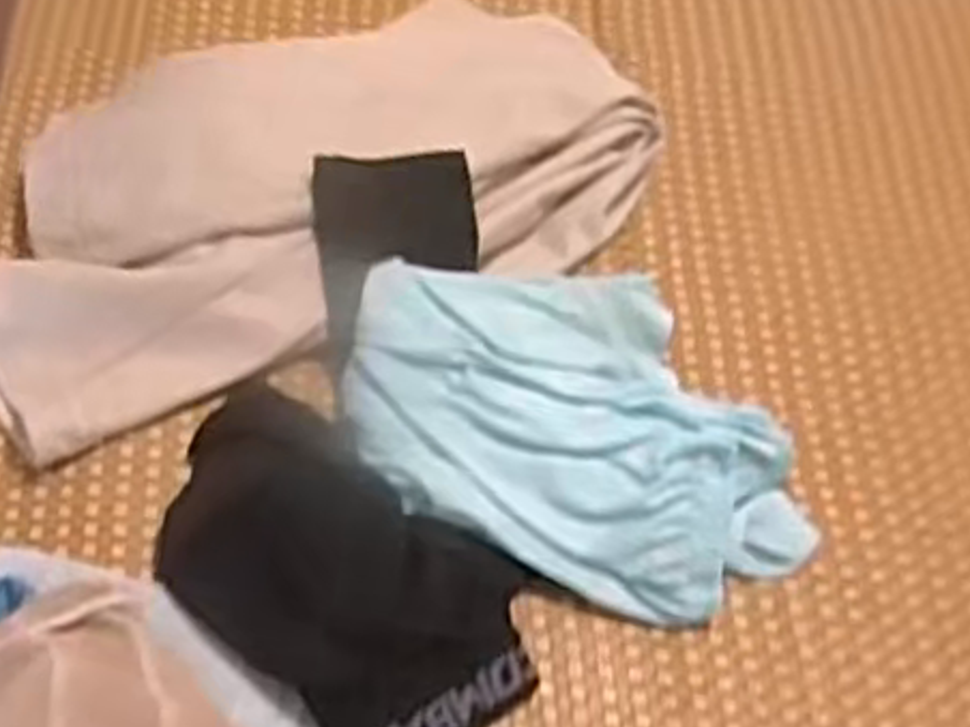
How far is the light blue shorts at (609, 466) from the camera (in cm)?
87.8
